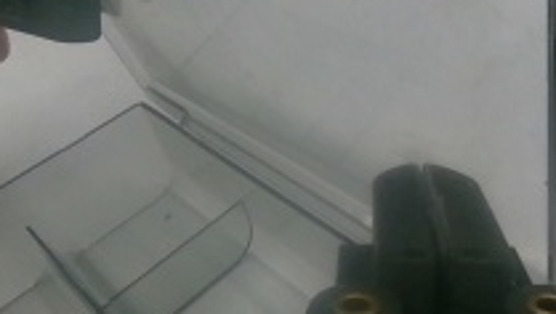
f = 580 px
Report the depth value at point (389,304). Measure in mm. 71
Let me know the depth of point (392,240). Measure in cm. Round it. 8
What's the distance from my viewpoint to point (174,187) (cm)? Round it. 27
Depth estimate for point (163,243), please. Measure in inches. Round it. 10
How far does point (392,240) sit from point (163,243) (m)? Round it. 0.17
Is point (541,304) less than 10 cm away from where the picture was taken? yes
